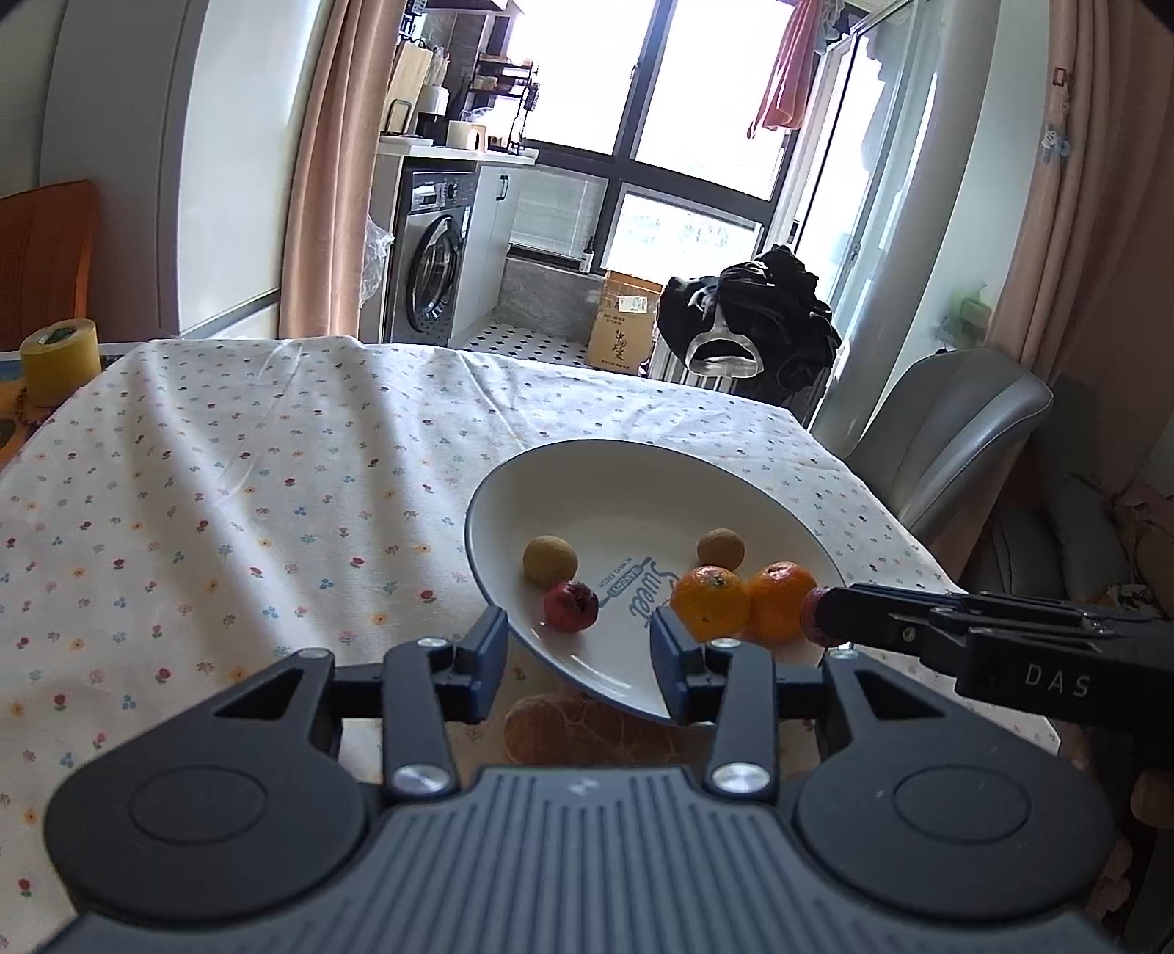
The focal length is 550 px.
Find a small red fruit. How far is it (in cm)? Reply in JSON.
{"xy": [569, 606], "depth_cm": 24.6}
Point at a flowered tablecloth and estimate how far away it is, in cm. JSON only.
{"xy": [221, 478], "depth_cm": 27.9}
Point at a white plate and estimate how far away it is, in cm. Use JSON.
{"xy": [514, 507], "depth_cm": 29.2}
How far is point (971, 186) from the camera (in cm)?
90.8
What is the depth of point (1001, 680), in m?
0.108
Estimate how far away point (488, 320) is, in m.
2.728
